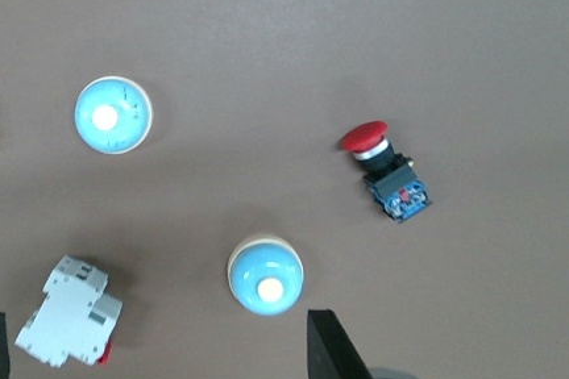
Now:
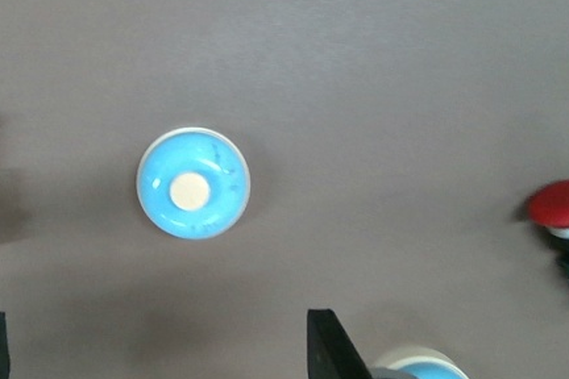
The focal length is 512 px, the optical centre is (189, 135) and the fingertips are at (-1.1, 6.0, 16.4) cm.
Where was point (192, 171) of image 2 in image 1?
[107, 105]
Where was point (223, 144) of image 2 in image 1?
[132, 88]
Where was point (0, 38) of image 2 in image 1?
out of view
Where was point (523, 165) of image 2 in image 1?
[344, 111]
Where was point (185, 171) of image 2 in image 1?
[102, 105]
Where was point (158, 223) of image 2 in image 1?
[86, 140]
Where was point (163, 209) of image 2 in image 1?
[89, 131]
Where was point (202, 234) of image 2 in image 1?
[114, 149]
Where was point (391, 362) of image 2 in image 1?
[247, 242]
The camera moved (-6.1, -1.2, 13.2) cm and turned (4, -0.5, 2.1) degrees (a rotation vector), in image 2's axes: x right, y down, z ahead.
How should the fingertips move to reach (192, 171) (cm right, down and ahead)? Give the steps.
Match in image 1: (107, 105)
Lens distortion: small
Corrected for the turn = (107, 105) rotated by (-4, 0.5, -2.1) degrees = (111, 144)
Disparity in x = 111 - 192 = -81 px
Pixels from centre = 111 - 189 = -78 px
Depth = (focal length · move right - pixels from centre · move ahead) / disparity = (512 · (-6.1) - (-78) · 13.2) / (-81) = (-3123.2 - (-1029.6)) / (-81) = -2093.6 / (-81) = 25.8 cm
Right of the camera = (x - centre x) · depth / focal length = (192 - 189) · 25.8 / 512 = 0.2 cm
Down from the camera = (y - centre y) · depth / focal length = (171 - 135) · 25.8 / 512 = 1.8 cm
Offset = (right, down, depth) - fingertips = (0.2, 1.8, 25.8) - (-1.1, 6.0, 16.4) = (1.3, -4.2, 9.4) cm
Between the fingers? no
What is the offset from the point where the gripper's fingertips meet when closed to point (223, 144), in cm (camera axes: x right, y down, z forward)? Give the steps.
Match in image 1: (132, 88)
Lens distortion: small
Corrected for the turn = (132, 88) rotated by (-4, 0.5, -2.1) degrees = (136, 126)
Disparity in x = 136 - 223 = -87 px
Pixels from centre = 136 - 189 = -53 px
Depth = (focal length · move right - pixels from centre · move ahead) / disparity = (512 · (-6.1) - (-53) · 13.2) / (-87) = (-3123.2 - (-699.6)) / (-87) = -2423.6 / (-87) = 27.9 cm
Right of the camera = (x - centre x) · depth / focal length = (223 - 189) · 27.9 / 512 = 1.9 cm
Down from the camera = (y - centre y) · depth / focal length = (144 - 135) · 27.9 / 512 = 0.5 cm
Offset = (right, down, depth) - fingertips = (1.9, 0.5, 27.9) - (-1.1, 6.0, 16.4) = (3.0, -5.5, 11.5) cm
Between the fingers? no
